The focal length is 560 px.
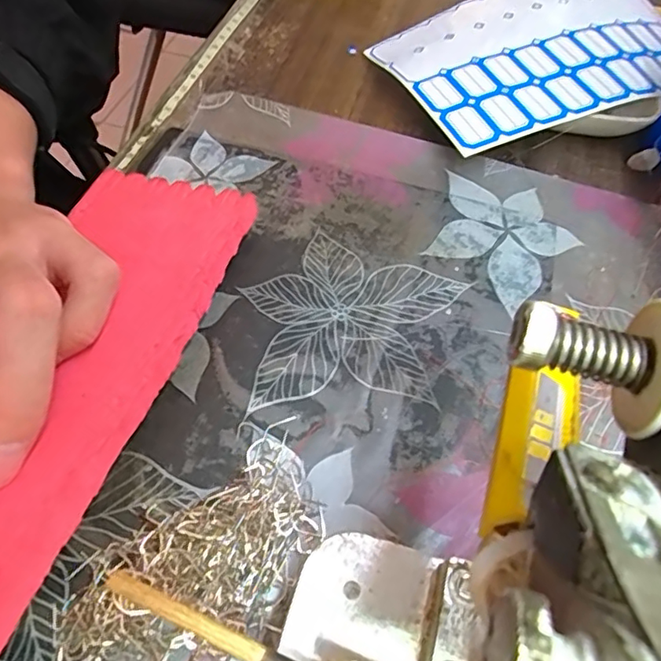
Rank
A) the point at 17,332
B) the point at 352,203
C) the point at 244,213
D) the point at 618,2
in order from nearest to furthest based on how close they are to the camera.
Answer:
the point at 17,332 → the point at 244,213 → the point at 352,203 → the point at 618,2

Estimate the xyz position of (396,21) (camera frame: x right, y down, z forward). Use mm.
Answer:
(43, -201, 343)

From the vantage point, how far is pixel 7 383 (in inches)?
6.24

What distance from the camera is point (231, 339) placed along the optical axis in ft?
0.728

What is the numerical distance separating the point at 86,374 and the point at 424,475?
0.119 metres

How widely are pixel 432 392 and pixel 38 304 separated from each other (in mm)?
135

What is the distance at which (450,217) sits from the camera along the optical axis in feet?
0.839

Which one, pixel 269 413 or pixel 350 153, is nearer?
pixel 269 413

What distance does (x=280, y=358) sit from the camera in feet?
0.716

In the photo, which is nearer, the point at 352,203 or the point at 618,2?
the point at 352,203

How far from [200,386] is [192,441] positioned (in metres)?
0.021

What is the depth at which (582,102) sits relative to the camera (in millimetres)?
265

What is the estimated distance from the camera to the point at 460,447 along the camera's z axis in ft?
0.662

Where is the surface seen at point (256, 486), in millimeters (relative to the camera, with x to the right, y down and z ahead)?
(-24, 51, 192)

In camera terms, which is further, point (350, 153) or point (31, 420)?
point (350, 153)

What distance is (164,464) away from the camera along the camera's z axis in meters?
0.197

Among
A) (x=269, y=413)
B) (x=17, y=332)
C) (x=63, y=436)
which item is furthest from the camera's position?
(x=269, y=413)

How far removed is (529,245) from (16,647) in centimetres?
23.3

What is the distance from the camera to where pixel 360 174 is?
269 mm

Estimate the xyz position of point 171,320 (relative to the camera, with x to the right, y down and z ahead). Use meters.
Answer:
(-0.056, -0.004, 0.202)

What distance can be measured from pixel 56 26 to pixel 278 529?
0.956 feet

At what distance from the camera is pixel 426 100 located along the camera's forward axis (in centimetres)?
27.1

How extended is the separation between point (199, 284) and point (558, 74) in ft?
0.701
